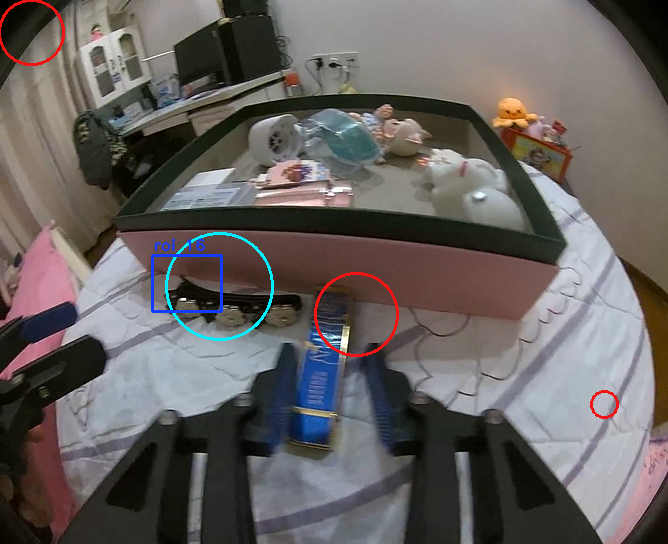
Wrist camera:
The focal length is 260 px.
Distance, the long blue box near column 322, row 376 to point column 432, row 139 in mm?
270
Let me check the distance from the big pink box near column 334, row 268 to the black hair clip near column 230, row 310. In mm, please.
60
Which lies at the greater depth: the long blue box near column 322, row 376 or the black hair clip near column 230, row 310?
black hair clip
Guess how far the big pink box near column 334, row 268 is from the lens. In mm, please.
121
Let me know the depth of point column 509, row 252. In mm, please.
86
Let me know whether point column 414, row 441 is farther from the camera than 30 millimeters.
Yes.
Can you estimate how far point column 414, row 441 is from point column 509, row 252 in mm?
80
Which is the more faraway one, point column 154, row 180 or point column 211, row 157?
point column 211, row 157
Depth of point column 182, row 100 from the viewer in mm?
1222
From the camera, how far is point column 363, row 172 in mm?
210
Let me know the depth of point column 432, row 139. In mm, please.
237
